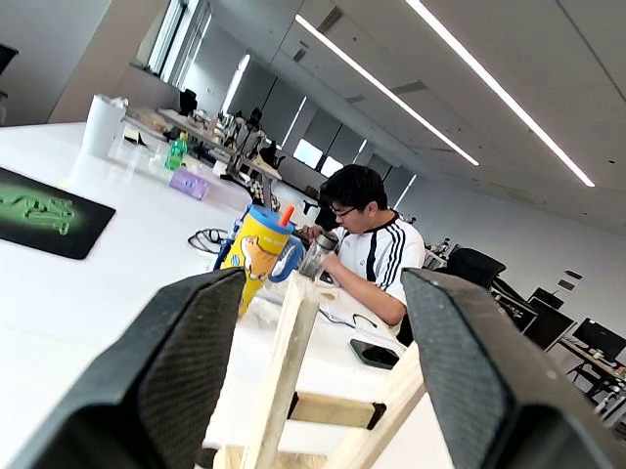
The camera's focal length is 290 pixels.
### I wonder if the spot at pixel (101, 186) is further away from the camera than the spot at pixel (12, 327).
Yes.

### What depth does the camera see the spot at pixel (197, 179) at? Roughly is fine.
Looking through the camera, the spot at pixel (197, 179) is about 42 in away.

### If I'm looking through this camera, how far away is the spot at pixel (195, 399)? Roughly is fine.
The camera is separated from the spot at pixel (195, 399) by 3 in.

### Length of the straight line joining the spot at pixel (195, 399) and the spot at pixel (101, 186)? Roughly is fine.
Measured point to point, the spot at pixel (195, 399) and the spot at pixel (101, 186) are 35 in apart.

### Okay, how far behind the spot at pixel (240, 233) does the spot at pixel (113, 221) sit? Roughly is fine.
The spot at pixel (113, 221) is farther from the camera than the spot at pixel (240, 233) by 5 in.

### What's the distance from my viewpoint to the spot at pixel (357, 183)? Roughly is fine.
The z-distance from the camera to the spot at pixel (357, 183) is 41 in.

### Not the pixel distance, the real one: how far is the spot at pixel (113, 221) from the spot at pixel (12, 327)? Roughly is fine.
Measured in 3D, the distance from the spot at pixel (113, 221) to the spot at pixel (12, 327) is 15 in.

